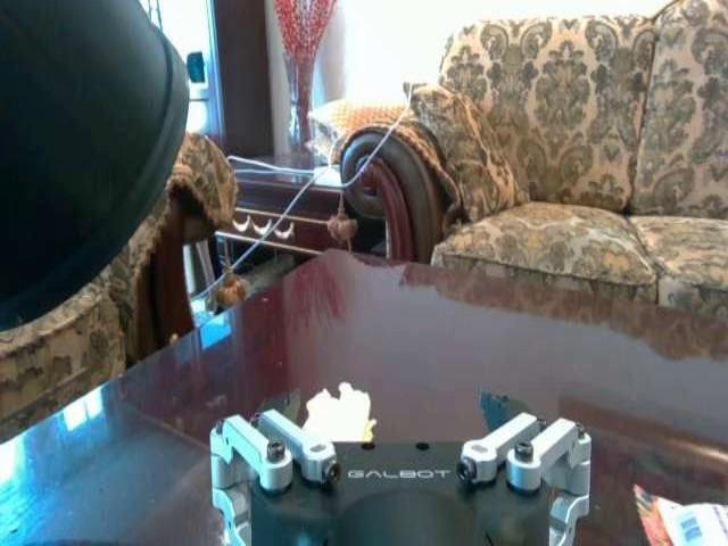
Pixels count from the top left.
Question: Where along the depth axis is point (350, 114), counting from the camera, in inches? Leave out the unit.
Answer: 61.2

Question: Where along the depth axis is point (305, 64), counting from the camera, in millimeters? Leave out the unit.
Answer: 1981

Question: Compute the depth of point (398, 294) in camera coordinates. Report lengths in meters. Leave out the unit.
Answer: 0.532

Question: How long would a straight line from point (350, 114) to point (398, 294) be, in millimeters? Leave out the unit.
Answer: 1161

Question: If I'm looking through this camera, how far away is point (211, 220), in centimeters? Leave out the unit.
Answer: 92.5

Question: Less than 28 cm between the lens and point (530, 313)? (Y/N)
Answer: N.

